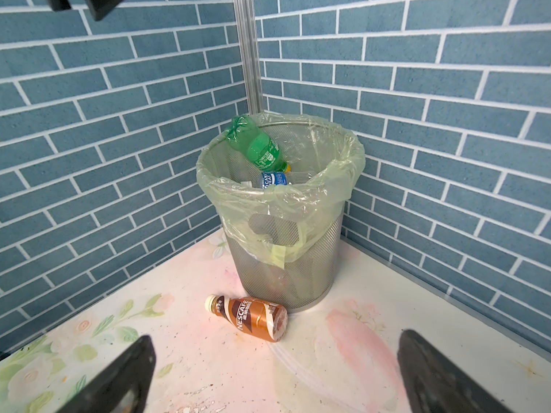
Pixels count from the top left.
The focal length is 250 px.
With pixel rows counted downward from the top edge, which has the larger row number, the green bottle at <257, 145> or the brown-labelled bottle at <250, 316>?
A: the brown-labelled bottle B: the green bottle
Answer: A
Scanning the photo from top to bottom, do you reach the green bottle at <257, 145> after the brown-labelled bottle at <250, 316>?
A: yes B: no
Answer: B
